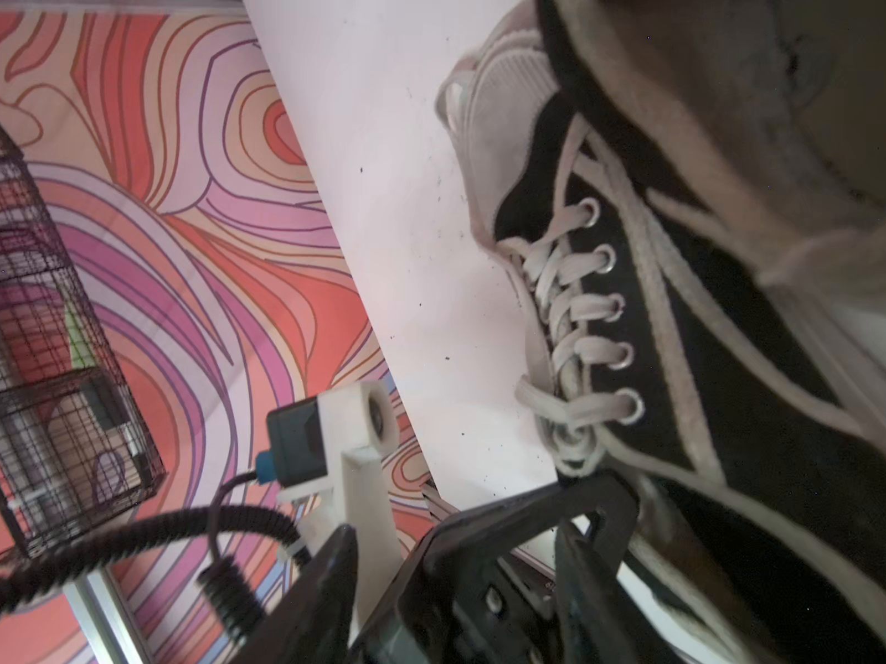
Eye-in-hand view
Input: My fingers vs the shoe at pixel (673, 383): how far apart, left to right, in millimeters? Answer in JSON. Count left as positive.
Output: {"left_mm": -55}
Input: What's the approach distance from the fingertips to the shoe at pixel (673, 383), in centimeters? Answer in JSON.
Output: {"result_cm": 1.9}
